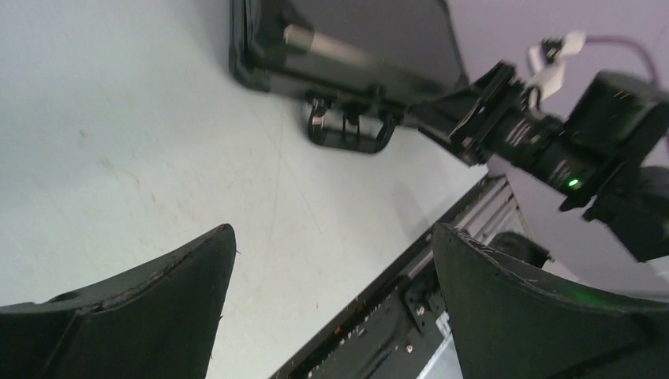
end effector tip to the case seen at (x=358, y=57) distance: 29.8 centimeters
